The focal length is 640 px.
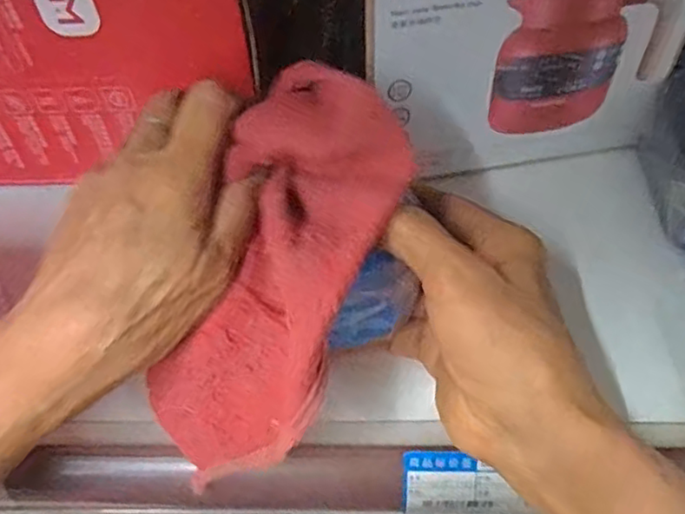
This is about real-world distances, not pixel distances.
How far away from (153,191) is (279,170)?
0.06 metres

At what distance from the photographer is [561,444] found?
216mm

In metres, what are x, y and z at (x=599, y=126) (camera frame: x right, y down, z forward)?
(0.148, -0.075, 0.366)

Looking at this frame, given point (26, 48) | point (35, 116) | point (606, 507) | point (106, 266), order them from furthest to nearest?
point (35, 116) > point (26, 48) > point (106, 266) > point (606, 507)

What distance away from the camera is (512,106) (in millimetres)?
347

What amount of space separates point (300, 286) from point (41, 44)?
0.619 ft

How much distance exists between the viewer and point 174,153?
25.0 centimetres

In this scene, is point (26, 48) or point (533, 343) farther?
point (26, 48)

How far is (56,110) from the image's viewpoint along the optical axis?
0.34 meters

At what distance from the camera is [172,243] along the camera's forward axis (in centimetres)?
23.7

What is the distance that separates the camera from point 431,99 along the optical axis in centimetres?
34.0

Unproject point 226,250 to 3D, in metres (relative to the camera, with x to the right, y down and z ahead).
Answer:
(-0.046, -0.003, 0.253)

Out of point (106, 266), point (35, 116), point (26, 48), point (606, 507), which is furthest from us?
point (35, 116)

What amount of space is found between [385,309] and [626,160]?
0.615 feet

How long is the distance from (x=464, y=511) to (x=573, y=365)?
0.10 metres

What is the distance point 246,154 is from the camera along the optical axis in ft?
0.86

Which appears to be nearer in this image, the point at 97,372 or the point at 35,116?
the point at 97,372

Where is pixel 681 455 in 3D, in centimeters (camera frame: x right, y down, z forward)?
(14.3, 8.4, 26.8)

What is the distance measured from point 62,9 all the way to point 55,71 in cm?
3.5

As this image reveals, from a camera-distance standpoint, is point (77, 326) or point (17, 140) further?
point (17, 140)

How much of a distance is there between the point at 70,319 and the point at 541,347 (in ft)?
0.55

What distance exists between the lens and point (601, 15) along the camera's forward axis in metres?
0.32

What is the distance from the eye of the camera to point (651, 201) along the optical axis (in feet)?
1.15
